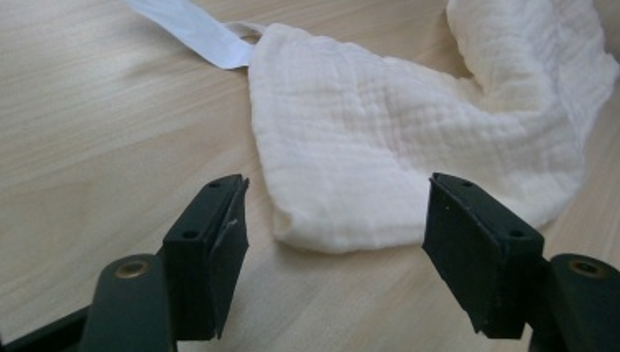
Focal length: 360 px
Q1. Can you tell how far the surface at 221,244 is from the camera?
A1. 0.075 m

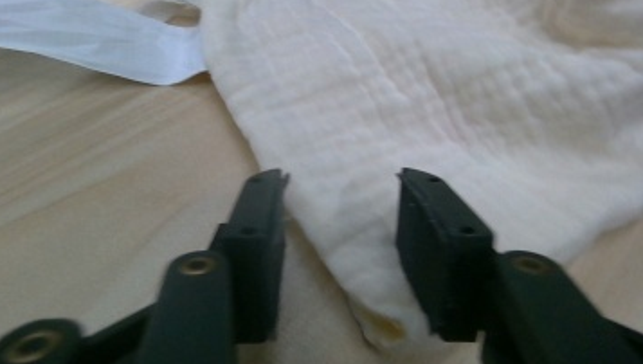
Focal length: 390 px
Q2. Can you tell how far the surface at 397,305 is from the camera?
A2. 0.089 m

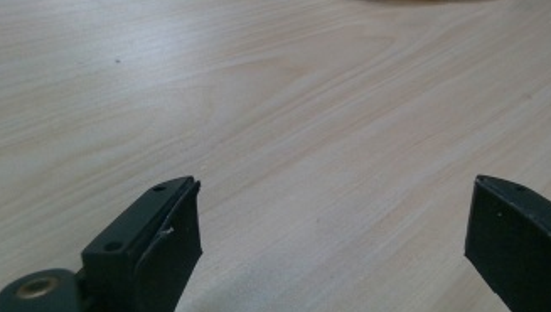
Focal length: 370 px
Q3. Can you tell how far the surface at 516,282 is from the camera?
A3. 0.075 m

